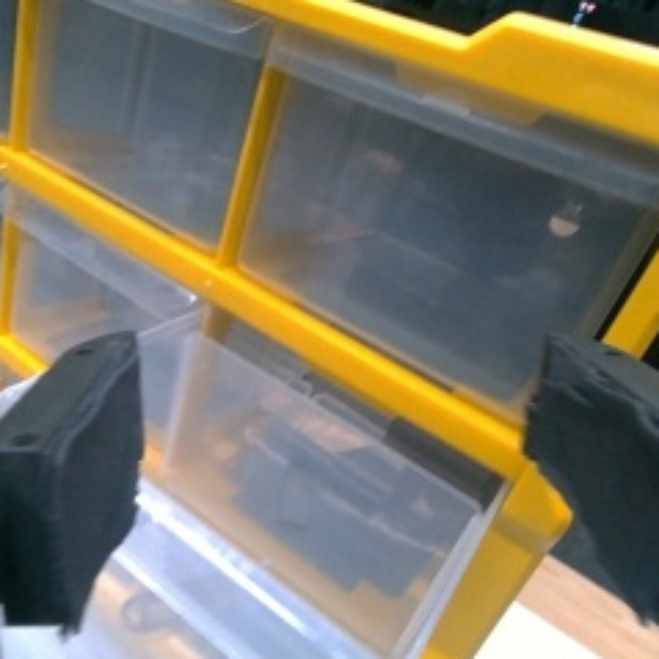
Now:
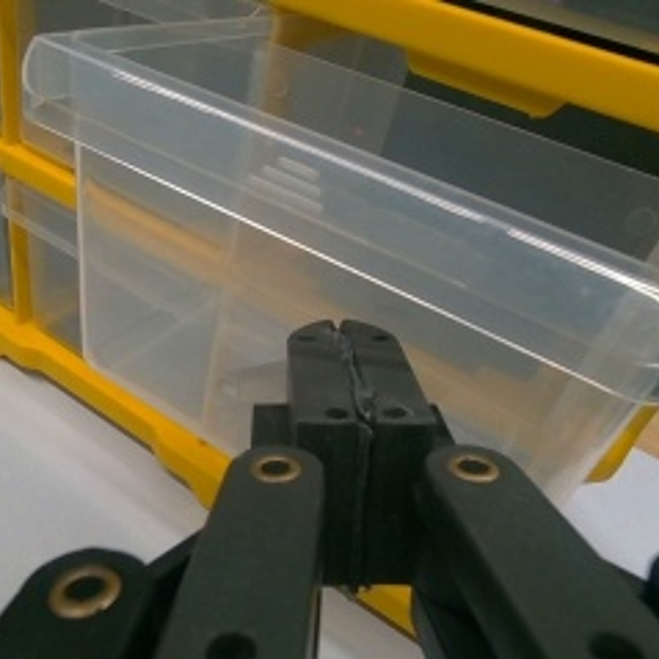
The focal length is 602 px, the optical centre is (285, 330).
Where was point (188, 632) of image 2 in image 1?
on the gripper
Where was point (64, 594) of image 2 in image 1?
on the gripper
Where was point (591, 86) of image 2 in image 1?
[415, 410]
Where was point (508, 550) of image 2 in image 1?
on the gripper
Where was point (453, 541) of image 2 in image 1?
on the gripper
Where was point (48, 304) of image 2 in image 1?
hidden
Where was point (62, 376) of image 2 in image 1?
hidden
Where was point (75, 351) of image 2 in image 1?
hidden
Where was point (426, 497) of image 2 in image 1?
on the gripper
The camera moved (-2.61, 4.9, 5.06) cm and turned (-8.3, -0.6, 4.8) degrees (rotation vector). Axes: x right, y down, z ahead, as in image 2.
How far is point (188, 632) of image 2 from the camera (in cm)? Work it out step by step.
Same point in image 1: it moves with the camera, so can't triangulate
Estimated depth ≈ 4.9 cm
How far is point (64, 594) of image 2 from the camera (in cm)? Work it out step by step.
Same point in image 1: it moves with the camera, so can't triangulate
Estimated depth ≈ 5.6 cm
